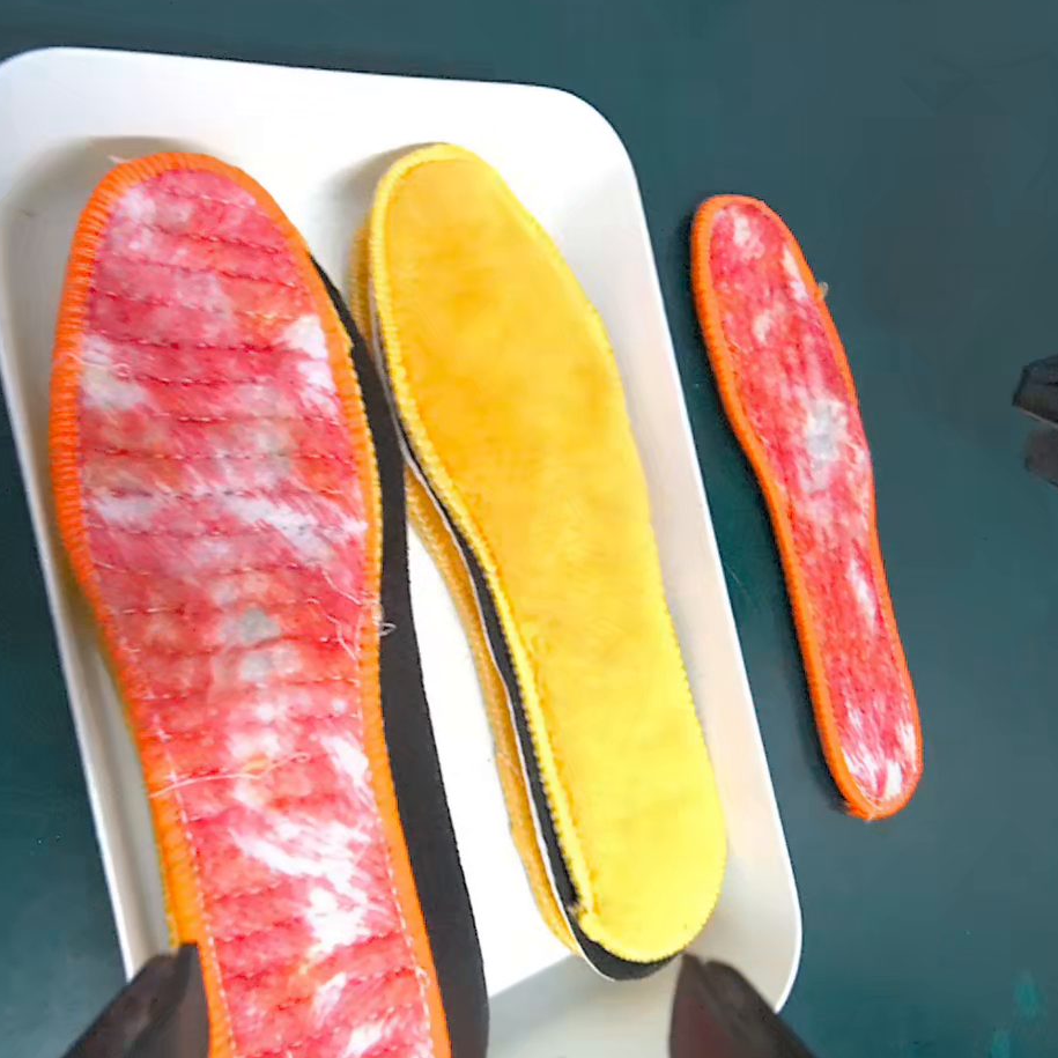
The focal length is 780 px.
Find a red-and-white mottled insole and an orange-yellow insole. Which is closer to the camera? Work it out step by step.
Red-and-white mottled insole: at (235, 568), depth ≈ 17.7 cm
Orange-yellow insole: at (534, 519), depth ≈ 22.1 cm
Comparison: 17.7 < 22.1
Closer: red-and-white mottled insole
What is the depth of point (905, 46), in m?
0.380
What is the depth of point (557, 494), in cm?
22.4
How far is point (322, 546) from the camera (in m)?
0.185
